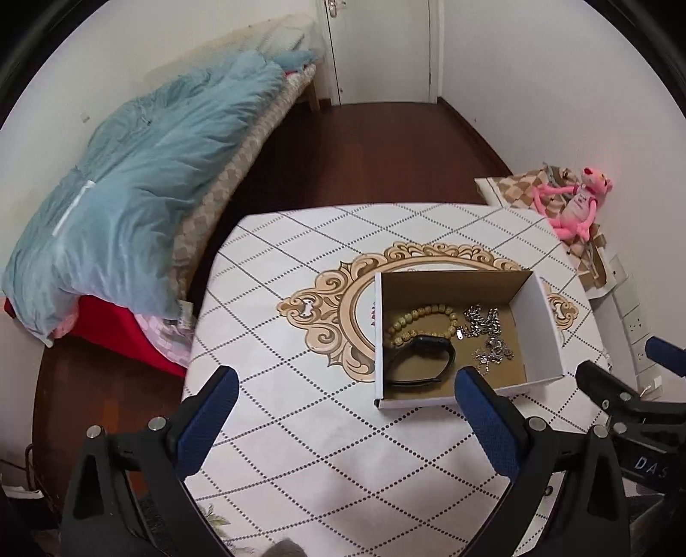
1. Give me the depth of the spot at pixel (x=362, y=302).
It's roughly 31.2 centimeters from the lens.
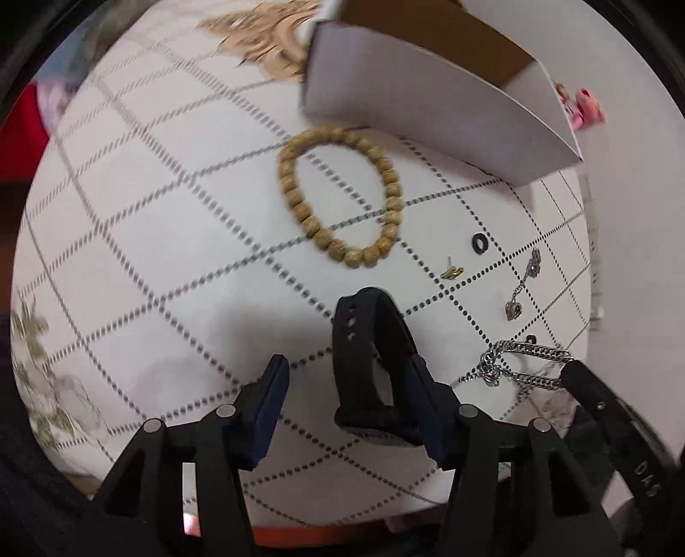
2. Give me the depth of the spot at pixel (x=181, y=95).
It's roughly 11.3 centimeters from the lens.
